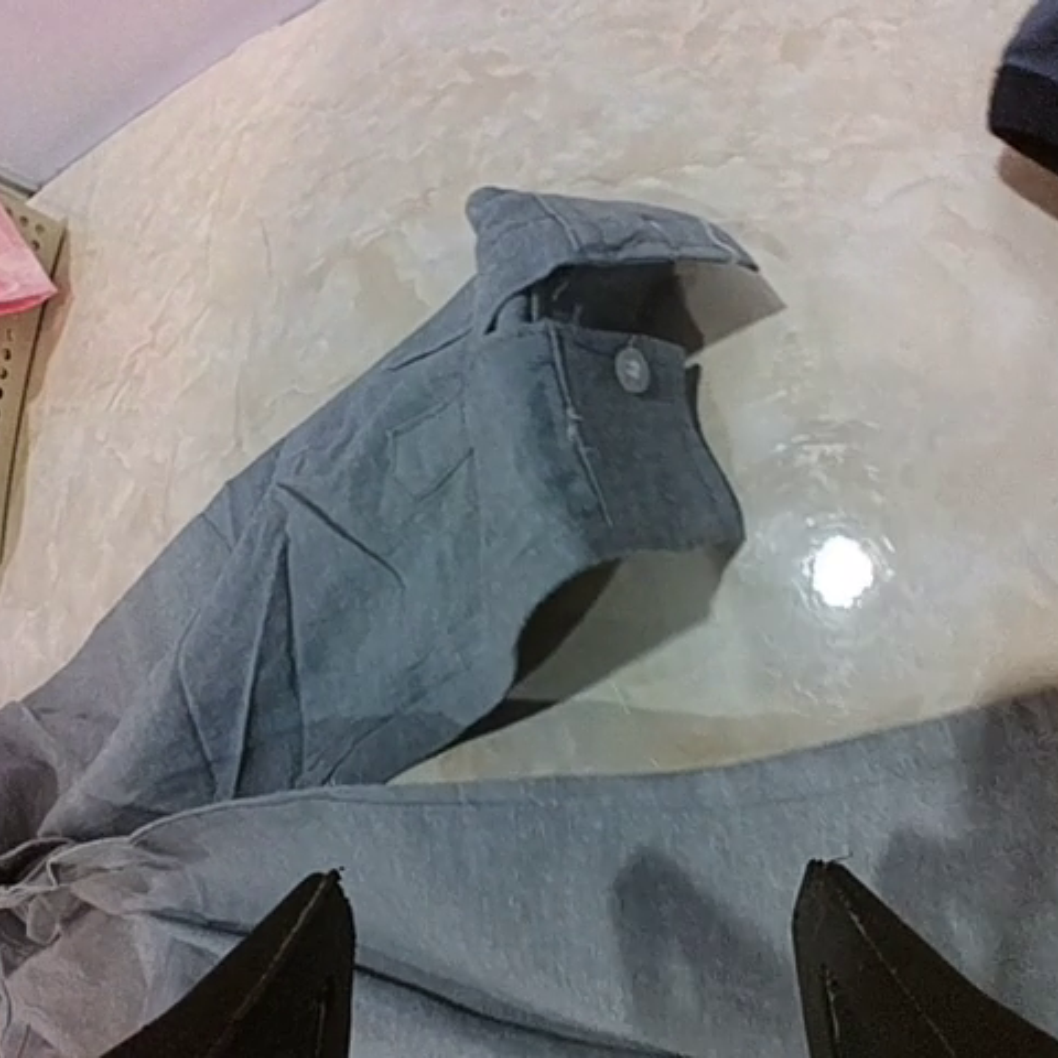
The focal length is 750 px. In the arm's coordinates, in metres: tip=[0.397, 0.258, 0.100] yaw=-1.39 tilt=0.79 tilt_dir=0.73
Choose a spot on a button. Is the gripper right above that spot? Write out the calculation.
Button: pixel (633, 373)
Where the gripper would land: (744, 811)
Offset right in the picture ≈ -0.016 m
Offset up in the picture ≈ 0.106 m
Picture right, in the arm's axes = (cos(yaw), sin(yaw)) = (cos(-1.39), sin(-1.39)) = (0.180, -0.984)
Picture up, in the arm's axes = (-sin(yaw), cos(yaw)) = (0.984, 0.180)
Move = offset right · picture right + offset up · picture up = -0.016 · (0.180, -0.984) + 0.106 · (0.984, 0.180) = (0.101, 0.035) m
Goal = tip + move = (0.397, 0.258) + (0.101, 0.035) = (0.498, 0.293) m
Length of the move = √(0.101² + 0.035²) = 0.107 m
Lined up (within 0.02 m)? 0.107 ≥ 0.02, so no
